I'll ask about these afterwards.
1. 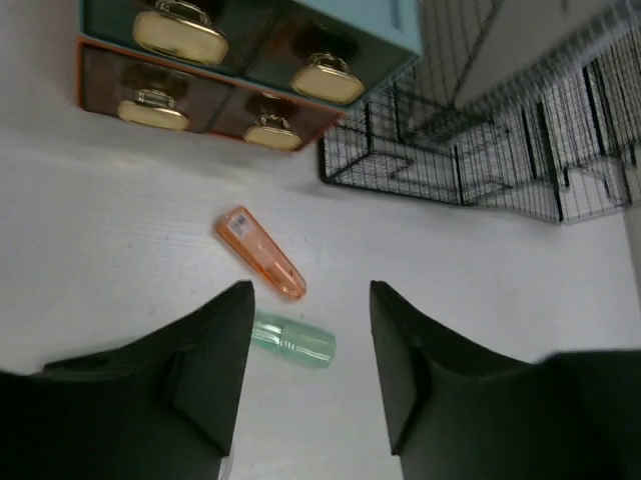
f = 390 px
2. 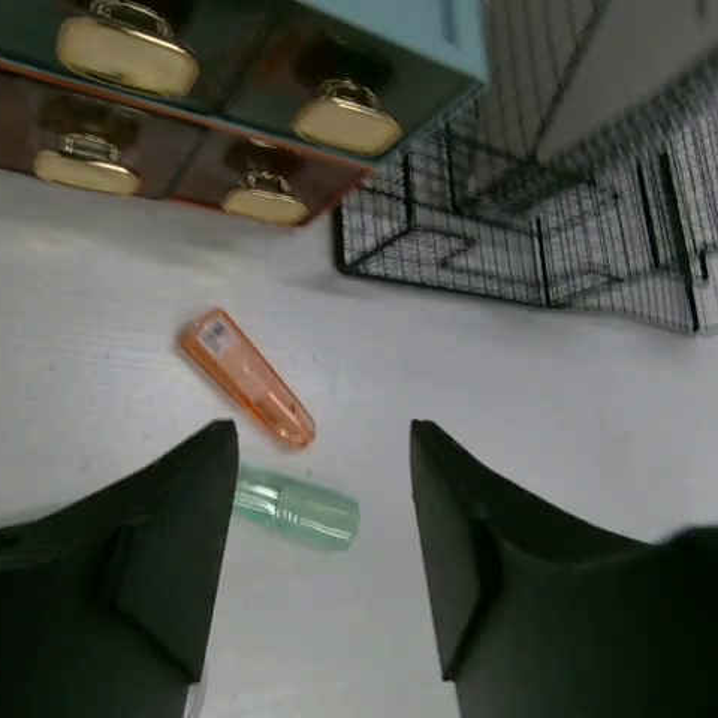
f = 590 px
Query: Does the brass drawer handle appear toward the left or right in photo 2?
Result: left
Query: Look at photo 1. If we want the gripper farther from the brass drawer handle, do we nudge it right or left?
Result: right
